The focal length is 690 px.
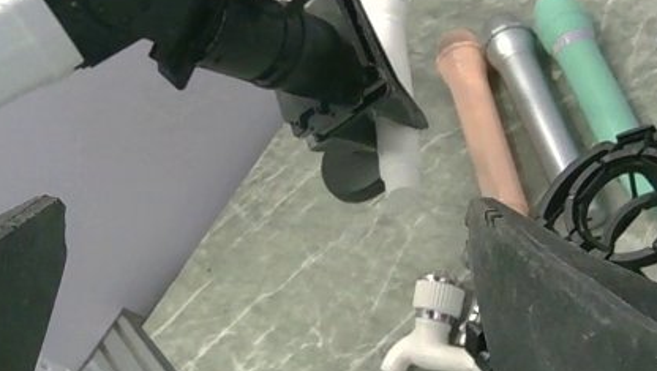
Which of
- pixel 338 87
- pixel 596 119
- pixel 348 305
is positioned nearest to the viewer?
pixel 338 87

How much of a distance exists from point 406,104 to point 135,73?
16.33 inches

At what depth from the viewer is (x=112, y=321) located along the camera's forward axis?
0.850 metres

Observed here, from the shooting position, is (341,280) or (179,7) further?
(341,280)

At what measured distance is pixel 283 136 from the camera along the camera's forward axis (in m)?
0.842

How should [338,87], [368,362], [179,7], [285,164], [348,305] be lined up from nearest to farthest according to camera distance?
[179,7] < [338,87] < [368,362] < [348,305] < [285,164]

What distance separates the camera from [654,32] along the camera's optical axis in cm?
57.5

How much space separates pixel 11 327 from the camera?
12.0 cm

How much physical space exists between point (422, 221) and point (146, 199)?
36.7cm

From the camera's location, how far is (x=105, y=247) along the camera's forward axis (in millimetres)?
816

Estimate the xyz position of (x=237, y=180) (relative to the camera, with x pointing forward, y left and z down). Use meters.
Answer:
(0.894, 0.120, -0.007)

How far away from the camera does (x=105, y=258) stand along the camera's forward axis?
821 mm

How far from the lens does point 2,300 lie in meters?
0.116

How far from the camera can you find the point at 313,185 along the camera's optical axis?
2.466 ft

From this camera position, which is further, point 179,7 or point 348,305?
point 348,305

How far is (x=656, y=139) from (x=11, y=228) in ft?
0.893

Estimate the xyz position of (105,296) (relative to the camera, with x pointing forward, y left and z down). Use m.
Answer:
(0.835, 0.273, 0.134)

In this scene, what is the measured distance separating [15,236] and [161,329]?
0.700 metres

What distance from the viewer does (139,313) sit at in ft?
2.838

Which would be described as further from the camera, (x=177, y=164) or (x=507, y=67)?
(x=177, y=164)

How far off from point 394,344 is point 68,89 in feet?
1.453

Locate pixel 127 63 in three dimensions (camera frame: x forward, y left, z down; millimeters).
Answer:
(767, 232, -139)

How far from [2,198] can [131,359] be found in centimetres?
23.3
